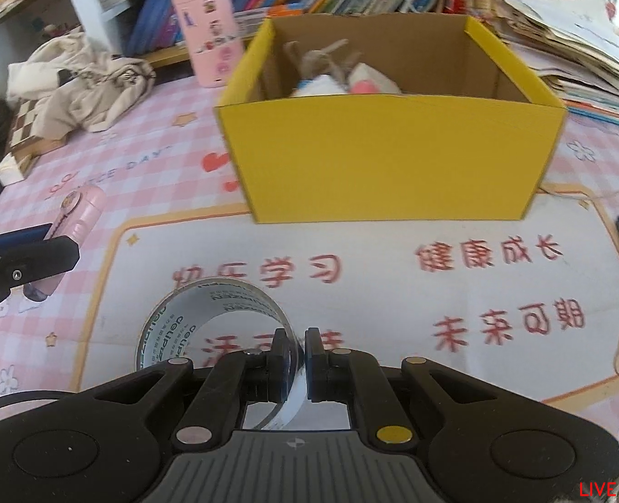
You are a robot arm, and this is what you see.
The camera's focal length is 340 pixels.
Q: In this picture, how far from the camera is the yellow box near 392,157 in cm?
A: 22.4
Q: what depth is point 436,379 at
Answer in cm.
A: 8.4
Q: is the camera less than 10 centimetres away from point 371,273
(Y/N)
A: N
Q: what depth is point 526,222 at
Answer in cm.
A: 26.5
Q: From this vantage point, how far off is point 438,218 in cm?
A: 27.3
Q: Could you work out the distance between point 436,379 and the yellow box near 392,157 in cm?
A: 17.4
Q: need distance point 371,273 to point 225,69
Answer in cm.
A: 39.1
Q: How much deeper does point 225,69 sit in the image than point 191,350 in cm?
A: 22.0
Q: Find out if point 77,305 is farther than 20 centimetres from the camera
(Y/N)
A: Y
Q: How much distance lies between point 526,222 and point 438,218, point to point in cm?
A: 8.9
